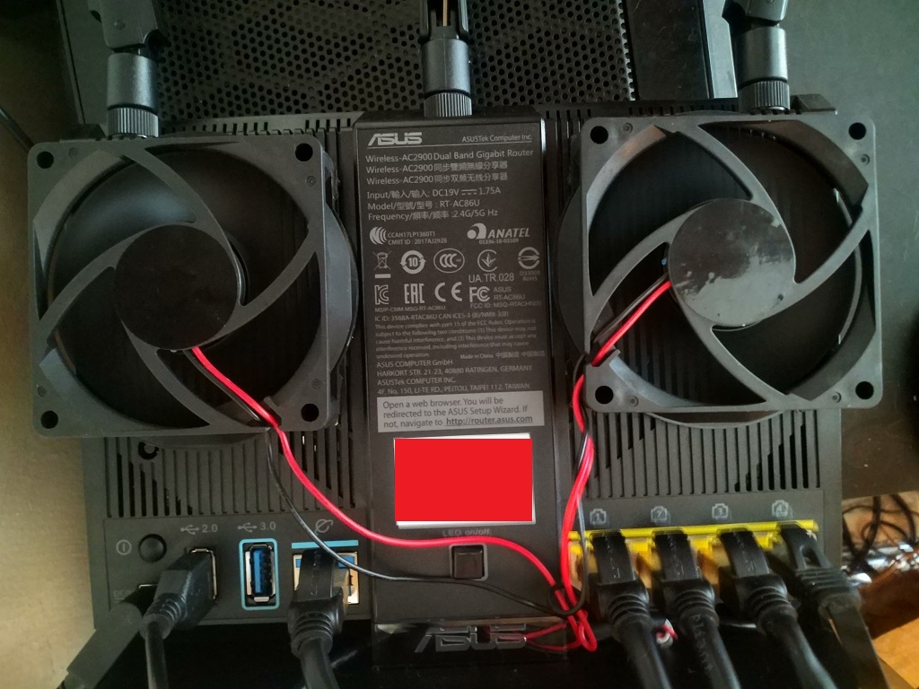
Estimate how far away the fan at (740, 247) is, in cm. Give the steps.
Endpoints: (557, 266), (878, 266)
Physical size ~ 7.9 cm
Size in pixels = 878 - 557 = 321 px
Focal length ~ 720 px
Distance from the camera = focal length * physical size / size in pixels = 720 * 7.9 / 321 = 17.7 cm
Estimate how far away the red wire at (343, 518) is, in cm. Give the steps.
Endpoints: (190, 351), (614, 351)
Physical size ~ 10.1 cm
Size in pixels = 614 - 190 = 424 px
Distance from the camera = focal length * physical size / size in pixels = 720 * 10.1 / 424 = 17.2 cm
